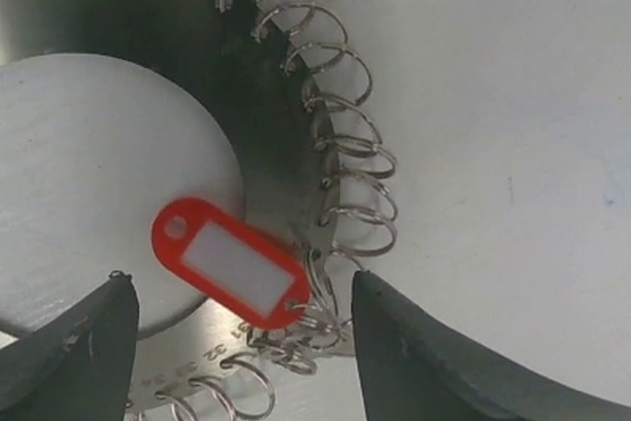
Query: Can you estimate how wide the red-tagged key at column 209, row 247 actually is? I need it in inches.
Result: 0.9 inches
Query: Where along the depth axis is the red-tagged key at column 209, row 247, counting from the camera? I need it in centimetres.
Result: 17.0 centimetres
